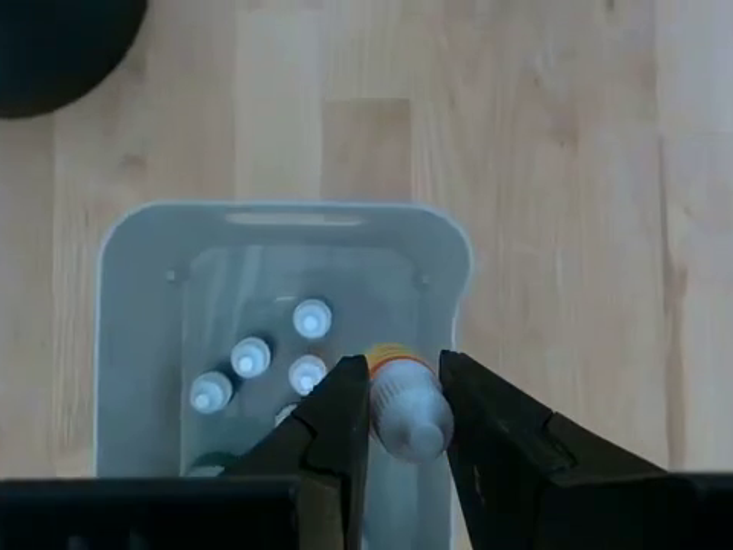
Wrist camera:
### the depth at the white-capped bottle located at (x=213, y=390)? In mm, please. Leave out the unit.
209

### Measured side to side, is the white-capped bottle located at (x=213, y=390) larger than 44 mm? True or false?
false

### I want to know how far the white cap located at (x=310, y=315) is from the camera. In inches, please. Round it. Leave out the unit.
9

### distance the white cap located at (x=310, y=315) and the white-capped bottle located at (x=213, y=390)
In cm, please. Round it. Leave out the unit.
5

